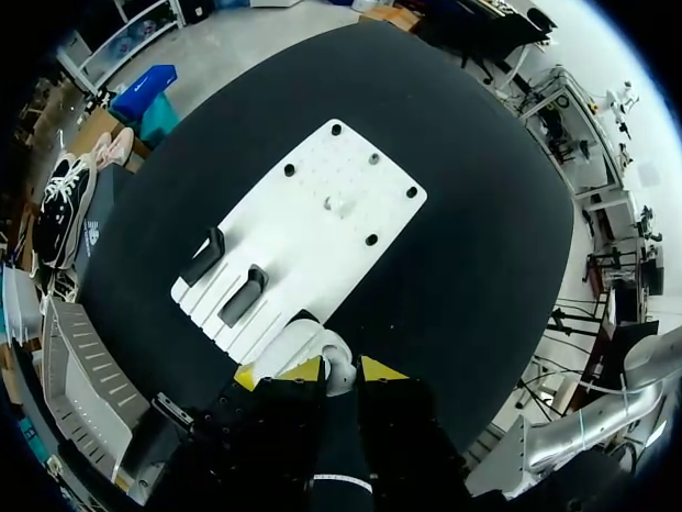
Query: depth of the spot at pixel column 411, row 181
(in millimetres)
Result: 270 millimetres
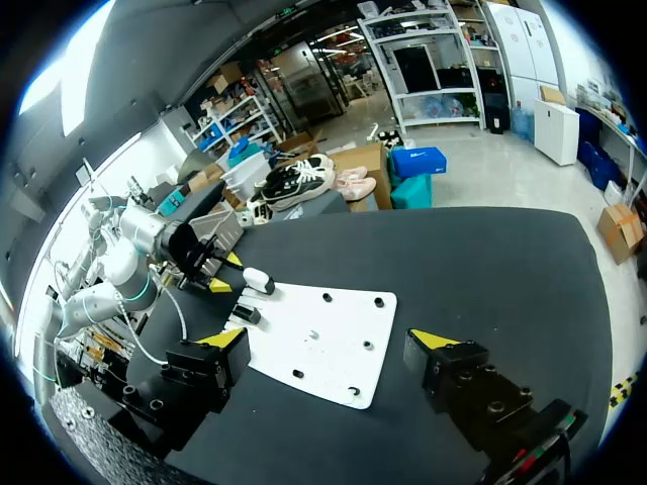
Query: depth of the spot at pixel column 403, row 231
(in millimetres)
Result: 354 millimetres
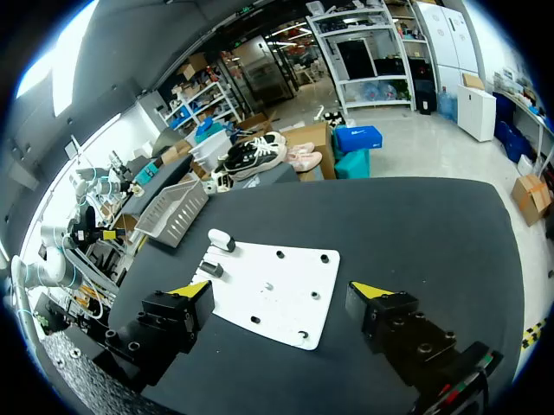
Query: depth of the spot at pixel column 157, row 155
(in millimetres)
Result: 3127 millimetres
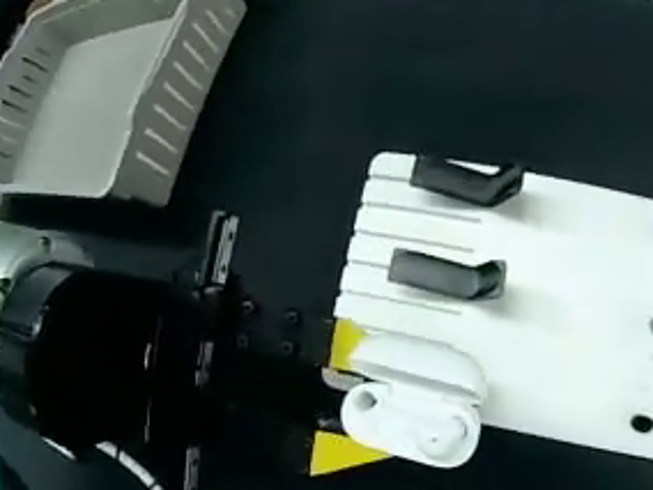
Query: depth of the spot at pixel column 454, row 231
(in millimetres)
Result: 297 millimetres
